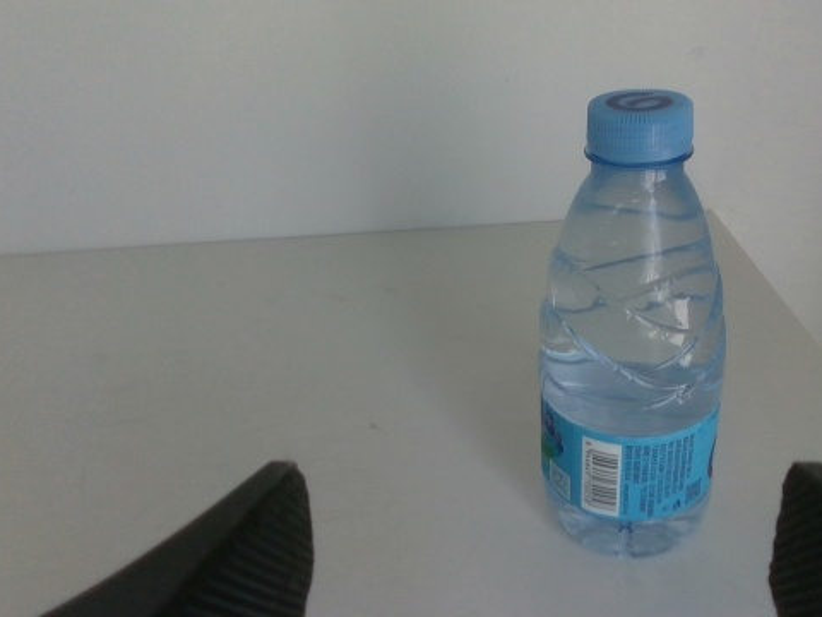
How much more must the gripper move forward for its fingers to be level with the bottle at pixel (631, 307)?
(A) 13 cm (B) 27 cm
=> A
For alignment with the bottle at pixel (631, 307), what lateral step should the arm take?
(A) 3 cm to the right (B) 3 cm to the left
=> A
